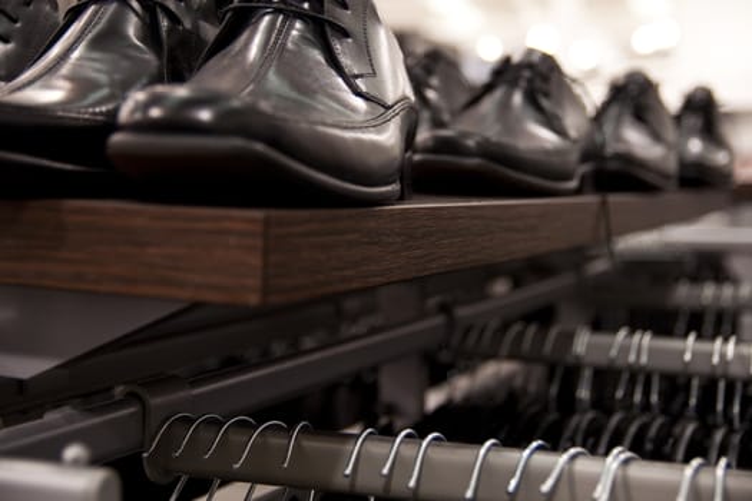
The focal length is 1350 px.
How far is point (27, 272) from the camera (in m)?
0.935
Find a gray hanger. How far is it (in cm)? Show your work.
Position in the image: (421, 458)
Edges: (408, 488), (434, 433)
Apparent size = √((434 - 408)² + (488 - 433)²) = 61 px
Physical size ≈ 4.6 cm
Depth = focal length · physical size / apparent size = 1350 · 4.6 / 61 = 101.8 cm
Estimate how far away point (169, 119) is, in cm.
88.0
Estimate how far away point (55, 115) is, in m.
0.952
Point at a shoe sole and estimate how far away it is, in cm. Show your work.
Position in the image: (231, 166)
Edges: (108, 146), (400, 195)
Apparent size = √((400 - 108)² + (195 - 146)²) = 296 px
Physical size ≈ 19.4 cm
Depth = focal length · physical size / apparent size = 1350 · 19.4 / 296 = 88.5 cm
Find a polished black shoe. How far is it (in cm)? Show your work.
Position in the image: (510, 135)
Edges: (414, 182), (582, 102)
Apparent size = √((582 - 414)² + (182 - 102)²) = 186 px
Physical size ≈ 19.2 cm
Depth = focal length · physical size / apparent size = 1350 · 19.2 / 186 = 139.4 cm
